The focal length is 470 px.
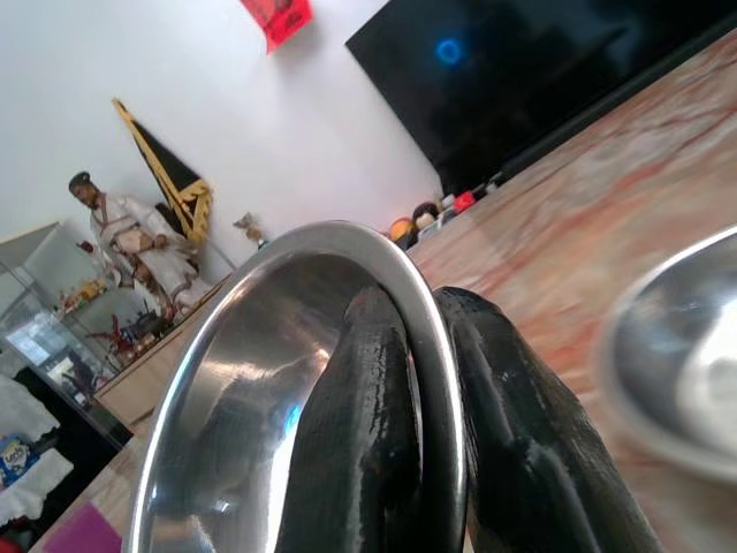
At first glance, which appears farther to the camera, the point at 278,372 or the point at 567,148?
the point at 567,148

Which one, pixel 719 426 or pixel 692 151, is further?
pixel 692 151

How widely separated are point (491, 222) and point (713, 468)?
0.618 metres

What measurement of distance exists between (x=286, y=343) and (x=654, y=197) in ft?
1.511

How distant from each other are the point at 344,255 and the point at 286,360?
0.057 m

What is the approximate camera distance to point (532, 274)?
51.5cm

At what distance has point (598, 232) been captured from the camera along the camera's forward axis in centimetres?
49.1

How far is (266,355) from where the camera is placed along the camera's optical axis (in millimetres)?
155

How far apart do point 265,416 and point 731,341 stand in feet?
0.783

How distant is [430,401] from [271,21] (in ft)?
5.833

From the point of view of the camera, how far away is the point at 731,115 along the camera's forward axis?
504 millimetres

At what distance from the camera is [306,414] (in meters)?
0.067

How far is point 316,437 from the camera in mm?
61

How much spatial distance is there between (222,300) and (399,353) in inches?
3.80

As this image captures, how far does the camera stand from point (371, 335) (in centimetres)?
7.6

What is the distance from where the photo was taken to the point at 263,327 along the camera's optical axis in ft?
0.504

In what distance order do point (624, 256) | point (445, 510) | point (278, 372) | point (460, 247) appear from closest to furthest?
1. point (445, 510)
2. point (278, 372)
3. point (624, 256)
4. point (460, 247)

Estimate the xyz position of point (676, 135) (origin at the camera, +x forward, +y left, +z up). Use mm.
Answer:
(560, -374, 165)

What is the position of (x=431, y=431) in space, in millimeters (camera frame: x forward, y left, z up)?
(69, -9, -24)

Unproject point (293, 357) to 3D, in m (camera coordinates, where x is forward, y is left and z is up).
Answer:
(0.155, 0.025, -0.029)

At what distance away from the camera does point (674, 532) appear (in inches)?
8.21

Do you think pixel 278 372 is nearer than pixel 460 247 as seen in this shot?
Yes

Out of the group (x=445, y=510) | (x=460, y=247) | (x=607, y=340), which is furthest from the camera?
(x=460, y=247)
